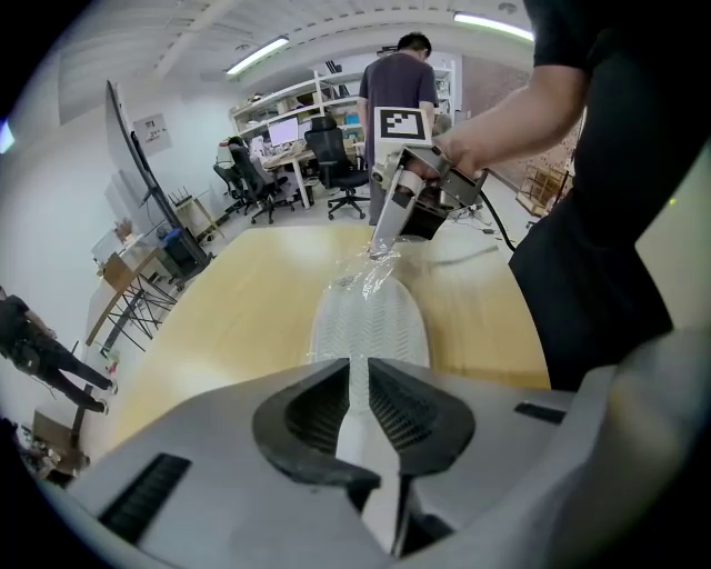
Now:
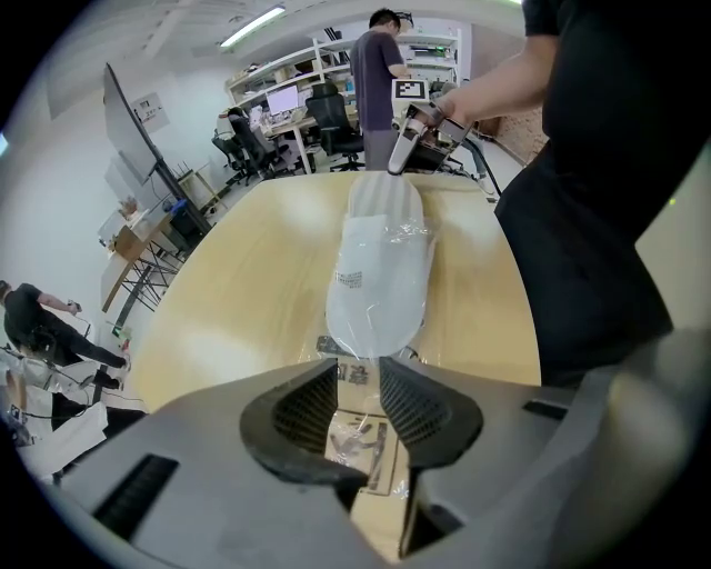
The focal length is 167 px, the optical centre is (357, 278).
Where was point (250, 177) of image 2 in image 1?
[249, 206]
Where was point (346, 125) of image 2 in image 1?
[344, 159]
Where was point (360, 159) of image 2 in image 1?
[358, 193]
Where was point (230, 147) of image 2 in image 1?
[230, 175]
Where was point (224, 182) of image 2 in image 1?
[224, 210]
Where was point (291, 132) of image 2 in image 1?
[290, 165]
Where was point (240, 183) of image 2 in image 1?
[239, 212]
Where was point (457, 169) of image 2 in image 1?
hidden
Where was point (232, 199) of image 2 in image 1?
[230, 229]
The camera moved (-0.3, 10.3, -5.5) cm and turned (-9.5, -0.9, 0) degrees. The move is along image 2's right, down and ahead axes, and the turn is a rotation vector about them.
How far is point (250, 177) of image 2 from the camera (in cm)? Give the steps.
Match in image 1: (249, 206)
Lens distortion: too large to triangulate
Depth by eye ≈ 270.9 cm
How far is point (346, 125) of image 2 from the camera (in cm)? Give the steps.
Match in image 1: (344, 159)
Lens distortion: too large to triangulate
Depth by eye ≈ 162.1 cm
